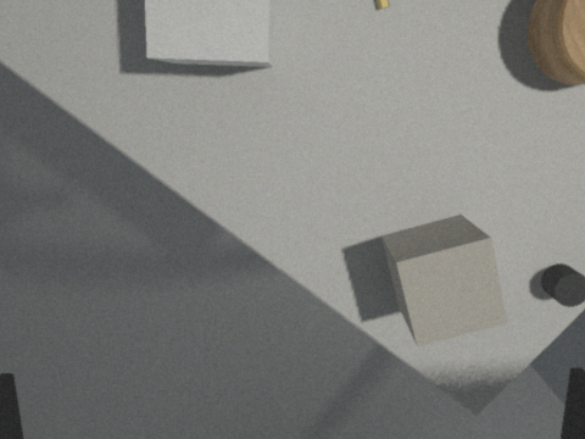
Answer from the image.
Q: In this picture, how far from the camera is the block at (211, 32)? [centimeters] A rough figure will do.
A: 22cm
Q: Check if the cube at (445, 279) is closer to camera than pixel (358, 416).
A: yes
Q: In the actual world, the block at (211, 32) is how far from the cap at (566, 284)? [centimeters] A rough figure will do.
A: 24cm
Q: Find the distance between the cap at (566, 284) and the camera. [centimeters] A rough figure will do.
A: 29cm
Q: How far into the scene is pixel (28, 348), counting from the camera? [centimeters] A rough figure will do.
A: 134cm
Q: Is pixel (584, 206) or is pixel (239, 294) the farther one from the camera?
A: pixel (239, 294)
Q: Distance of pixel (530, 134) from camera < 50cm?
A: yes
Q: Is pixel (161, 127) in excess of 20cm from the lens?
A: yes
